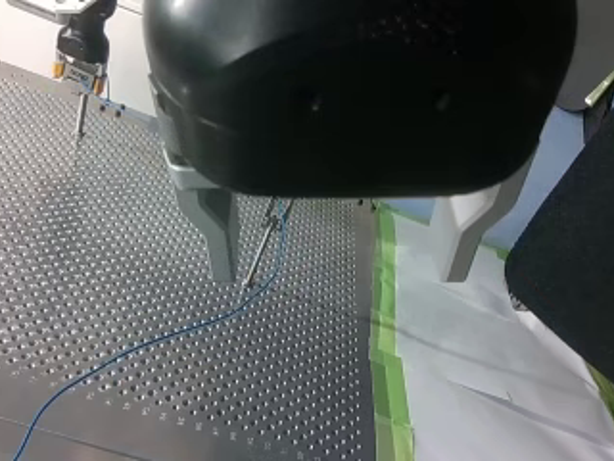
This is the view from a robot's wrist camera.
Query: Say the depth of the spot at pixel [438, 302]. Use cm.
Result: ~101.5 centimetres.
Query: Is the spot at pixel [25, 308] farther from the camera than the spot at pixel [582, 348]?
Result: No.
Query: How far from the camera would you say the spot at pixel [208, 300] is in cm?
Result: ~79.5 centimetres.
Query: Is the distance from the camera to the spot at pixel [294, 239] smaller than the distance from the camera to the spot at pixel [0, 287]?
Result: No.
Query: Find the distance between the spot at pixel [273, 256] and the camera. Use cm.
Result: ~93.0 centimetres.
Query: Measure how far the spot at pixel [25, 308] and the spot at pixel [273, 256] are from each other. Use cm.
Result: ~37.9 centimetres.
